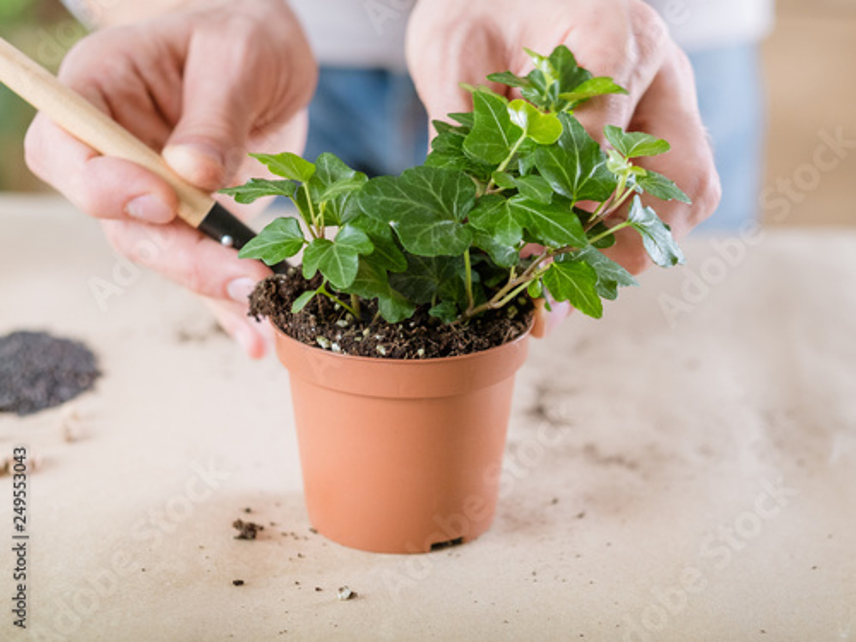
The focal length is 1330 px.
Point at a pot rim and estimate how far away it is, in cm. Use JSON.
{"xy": [404, 363], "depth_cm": 45.5}
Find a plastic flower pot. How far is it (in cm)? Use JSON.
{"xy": [401, 444], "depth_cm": 47.7}
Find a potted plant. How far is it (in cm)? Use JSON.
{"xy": [440, 297], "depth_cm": 47.3}
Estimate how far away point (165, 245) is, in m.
0.560
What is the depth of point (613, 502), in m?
0.535
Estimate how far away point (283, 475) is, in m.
0.550
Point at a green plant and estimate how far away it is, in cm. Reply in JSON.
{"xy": [476, 208], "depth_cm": 44.1}
